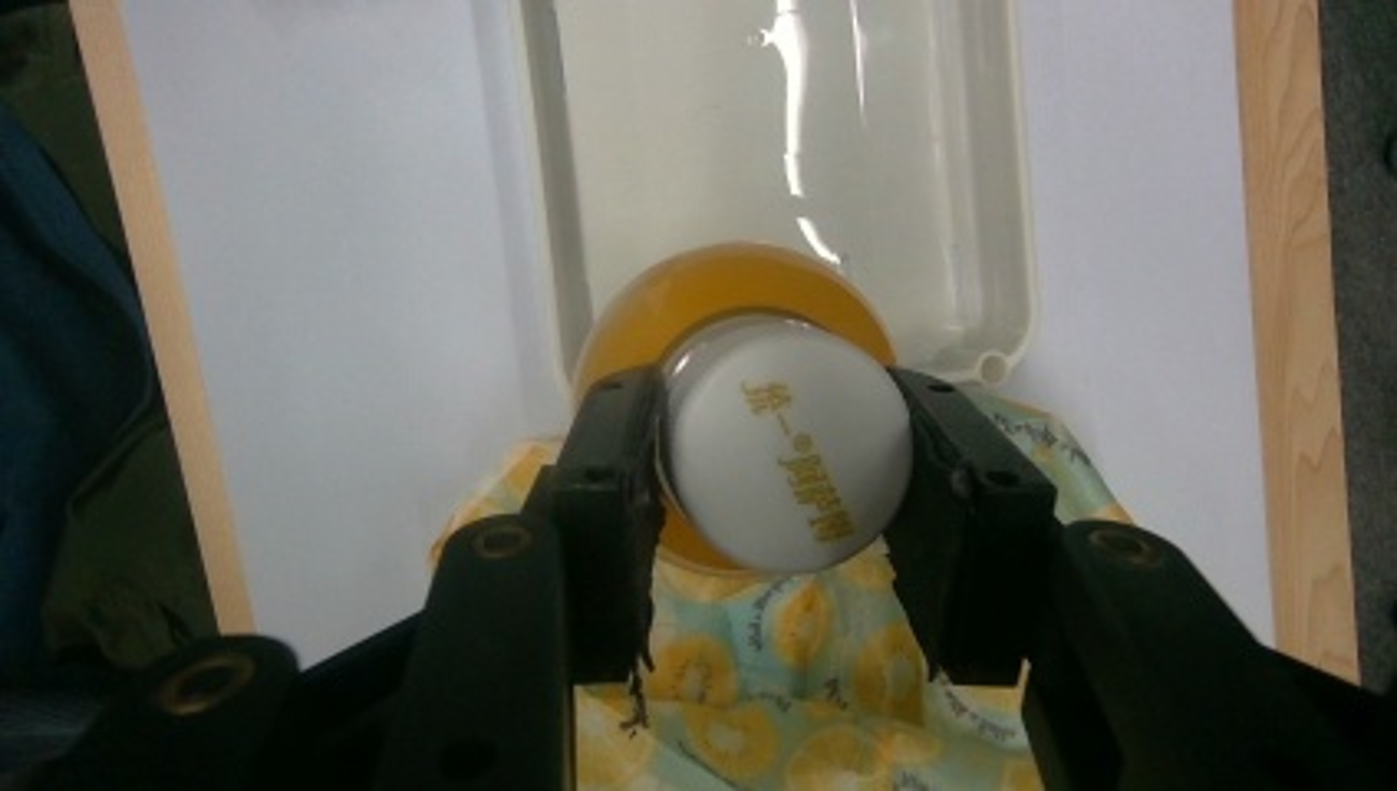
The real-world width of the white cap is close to 31 mm.
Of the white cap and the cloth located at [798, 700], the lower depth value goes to the white cap.
